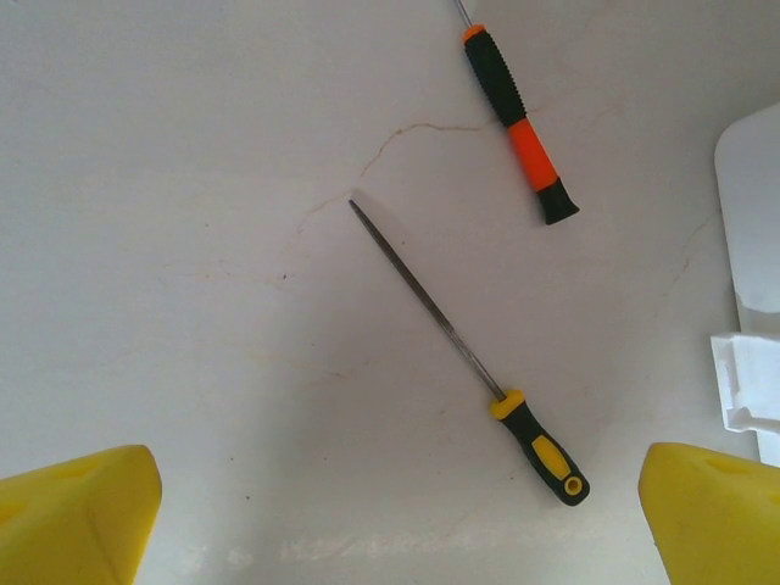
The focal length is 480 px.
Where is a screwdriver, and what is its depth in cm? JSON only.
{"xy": [549, 457], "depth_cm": 21.3}
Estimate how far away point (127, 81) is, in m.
0.195
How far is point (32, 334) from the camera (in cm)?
19.2
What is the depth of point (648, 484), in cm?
9.2
